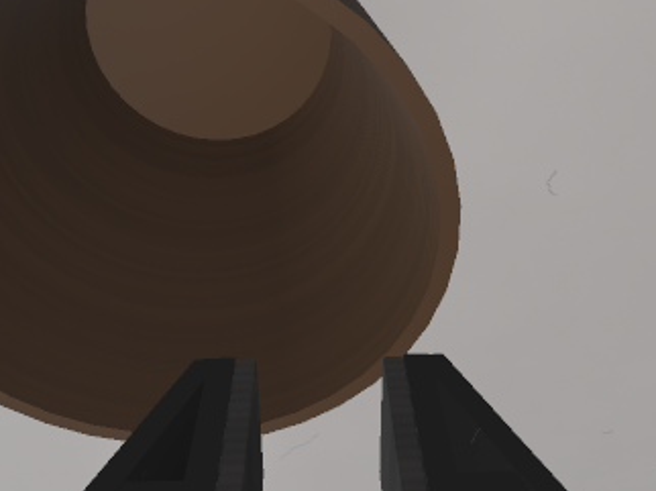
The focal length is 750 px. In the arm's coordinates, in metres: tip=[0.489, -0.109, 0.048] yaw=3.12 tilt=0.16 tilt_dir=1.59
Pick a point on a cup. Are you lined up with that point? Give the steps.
Cup: pixel (139, 166)
Going straight down, the gripper lands at: (310, 27)
Error right in the image ≈ -0.041 m
Error up in the image ≈ -0.027 m
Image right, in the arm's axes = (cos(yaw), sin(yaw)) = (cos(3.12), sin(3.12)) = (-1.000, 0.022)
Image up, in the arm's axes = (-sin(yaw), cos(yaw)) = (-0.022, -1.000)
Move = error right * image right + error up * image up = -0.041 * (-1.000, 0.022) + (-0.027) * (-0.022, -1.000) = (0.042, 0.026) m
Target = tip + move = (0.489, -0.109) + (0.042, 0.026) = (0.531, -0.083) m
Distance to move = sqrt(0.042^2 + 0.026^2) = 0.049 m
Lined up (within 0.02 m)? 0.049 >= 0.02, so no
